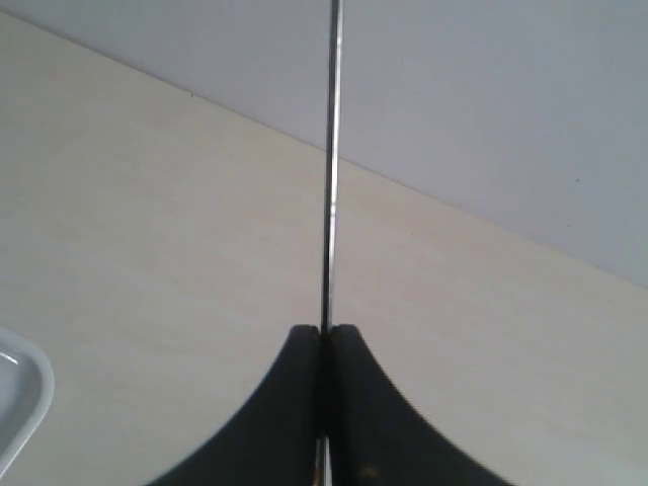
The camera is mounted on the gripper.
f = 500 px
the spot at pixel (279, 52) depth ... 0.348m
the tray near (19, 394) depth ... 0.271m
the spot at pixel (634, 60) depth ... 0.280m
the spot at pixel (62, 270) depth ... 0.314m
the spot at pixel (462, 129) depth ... 0.355m
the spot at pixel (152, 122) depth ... 0.388m
